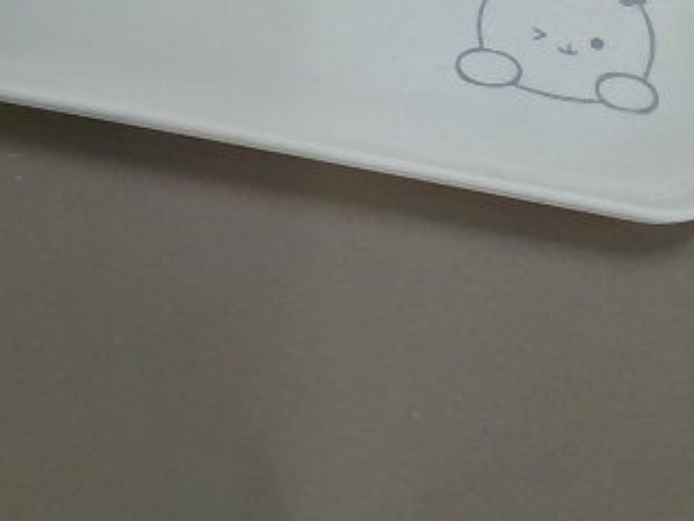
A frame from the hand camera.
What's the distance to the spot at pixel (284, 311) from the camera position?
It's about 28.5 cm away.
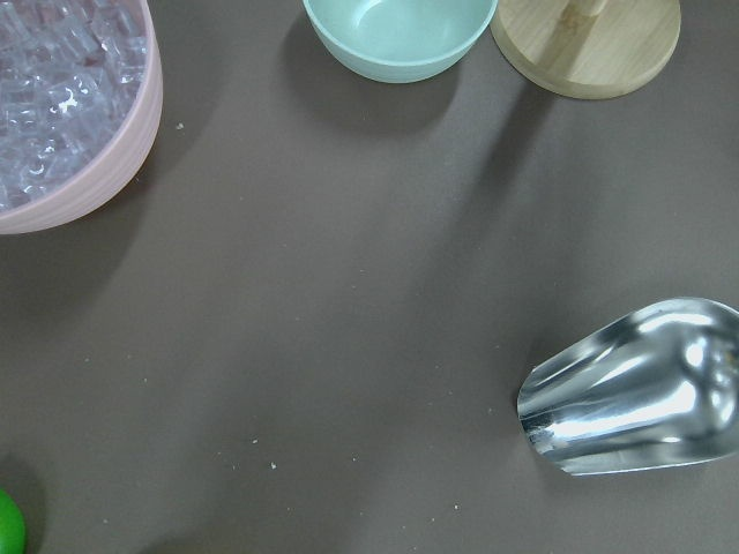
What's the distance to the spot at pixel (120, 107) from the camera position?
It's about 33.0 cm away.
